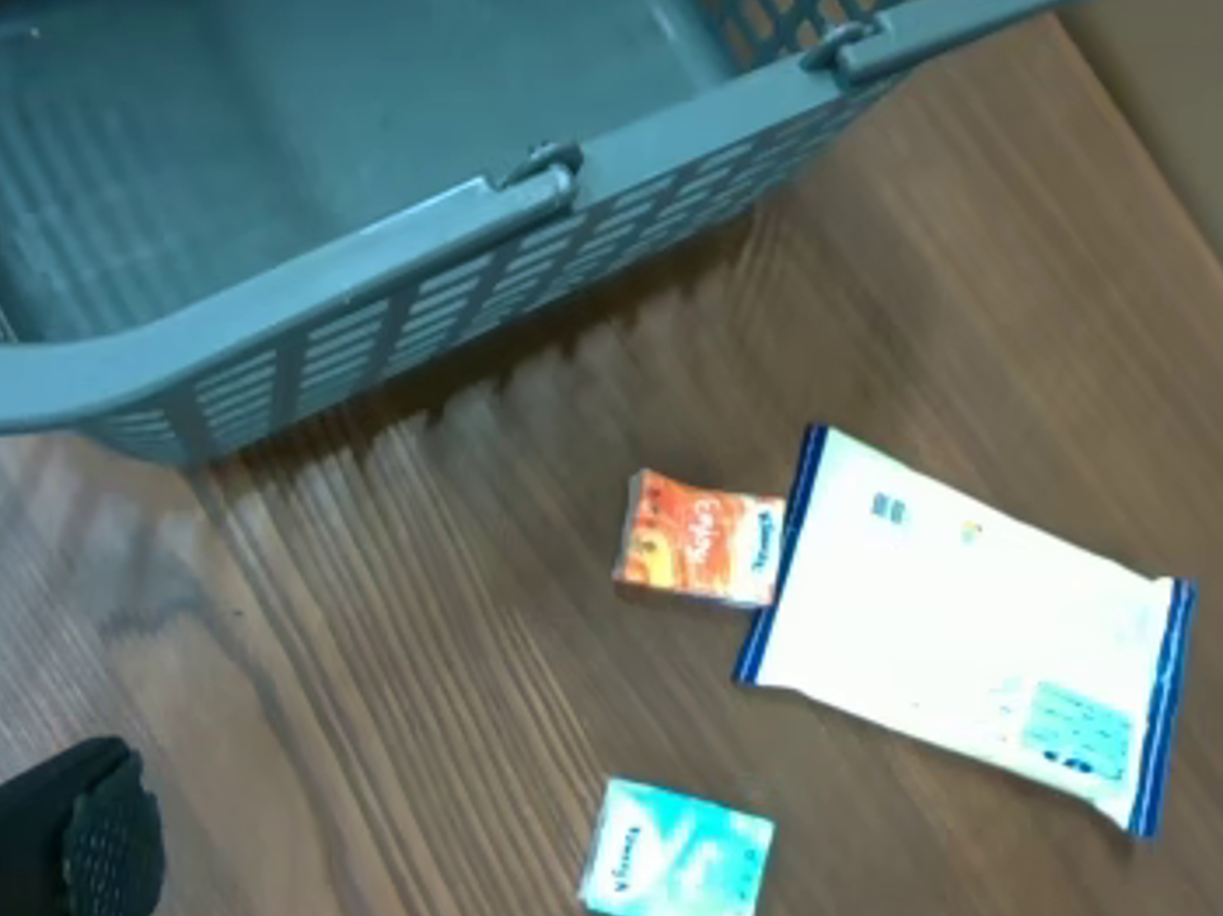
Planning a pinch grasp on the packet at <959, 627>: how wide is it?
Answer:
The packet at <959, 627> is approximately 120 millimetres in width.
